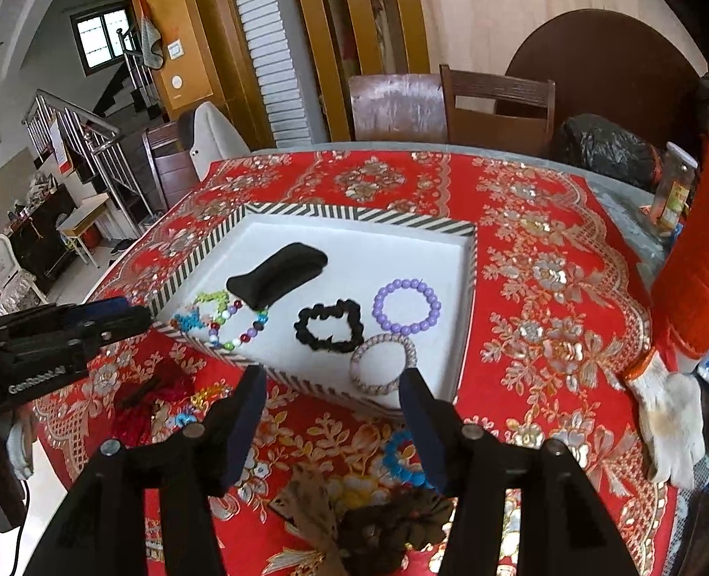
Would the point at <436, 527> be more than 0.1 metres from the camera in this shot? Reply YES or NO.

YES

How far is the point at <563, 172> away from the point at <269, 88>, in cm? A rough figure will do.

113 centimetres

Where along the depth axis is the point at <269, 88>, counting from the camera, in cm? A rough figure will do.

102 centimetres

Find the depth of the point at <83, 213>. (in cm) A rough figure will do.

177 centimetres

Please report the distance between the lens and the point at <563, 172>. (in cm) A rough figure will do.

48 centimetres

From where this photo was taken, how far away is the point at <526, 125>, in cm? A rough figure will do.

74 centimetres

